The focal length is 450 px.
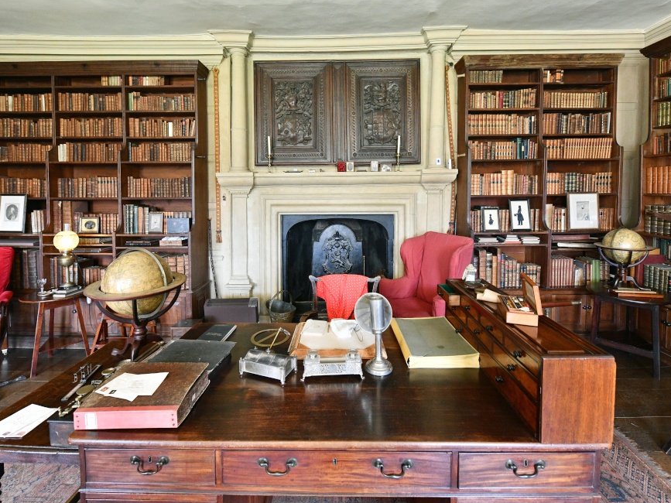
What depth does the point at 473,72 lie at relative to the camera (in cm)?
465

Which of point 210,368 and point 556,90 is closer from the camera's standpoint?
point 210,368

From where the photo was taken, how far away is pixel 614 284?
4.17 meters

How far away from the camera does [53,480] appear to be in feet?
7.96

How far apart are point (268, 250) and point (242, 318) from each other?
0.99 meters

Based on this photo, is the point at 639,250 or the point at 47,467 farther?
the point at 639,250

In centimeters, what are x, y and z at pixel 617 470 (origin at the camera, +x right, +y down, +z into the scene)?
(157, 121, 249)

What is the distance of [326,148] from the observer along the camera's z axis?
16.4ft

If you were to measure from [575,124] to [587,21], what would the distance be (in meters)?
0.99

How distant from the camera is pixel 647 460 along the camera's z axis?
8.40ft

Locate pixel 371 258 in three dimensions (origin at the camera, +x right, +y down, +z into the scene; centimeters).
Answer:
(45, 8, 552)

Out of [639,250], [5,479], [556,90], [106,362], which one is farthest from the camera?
[556,90]

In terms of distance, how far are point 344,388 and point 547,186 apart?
13.3ft

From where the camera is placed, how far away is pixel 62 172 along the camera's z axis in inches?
194

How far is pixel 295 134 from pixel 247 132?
20.6 inches

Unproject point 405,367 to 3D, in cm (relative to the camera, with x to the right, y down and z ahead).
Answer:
(27, 45, 174)

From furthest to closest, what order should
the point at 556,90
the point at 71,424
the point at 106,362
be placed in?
the point at 556,90 → the point at 106,362 → the point at 71,424

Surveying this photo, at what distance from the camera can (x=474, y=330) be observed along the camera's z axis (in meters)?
1.86

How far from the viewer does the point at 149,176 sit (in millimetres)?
5047

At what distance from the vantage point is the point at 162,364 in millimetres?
1574

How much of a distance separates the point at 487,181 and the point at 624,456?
9.51 ft

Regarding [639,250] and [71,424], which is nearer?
[71,424]

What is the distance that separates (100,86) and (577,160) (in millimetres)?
5041
